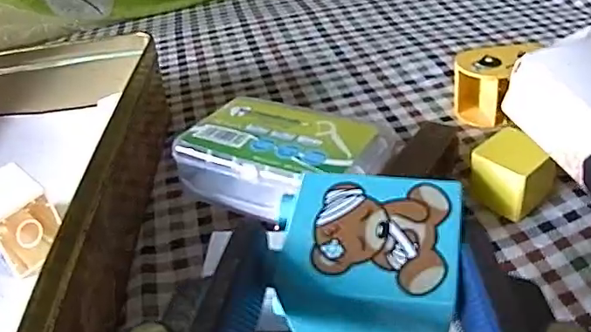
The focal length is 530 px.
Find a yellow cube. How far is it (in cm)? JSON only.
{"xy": [510, 172], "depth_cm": 20.8}
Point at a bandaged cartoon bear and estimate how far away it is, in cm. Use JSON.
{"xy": [374, 254], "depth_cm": 10.7}
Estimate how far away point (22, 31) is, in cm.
42.3
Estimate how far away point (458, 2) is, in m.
0.454
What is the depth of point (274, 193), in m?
0.186
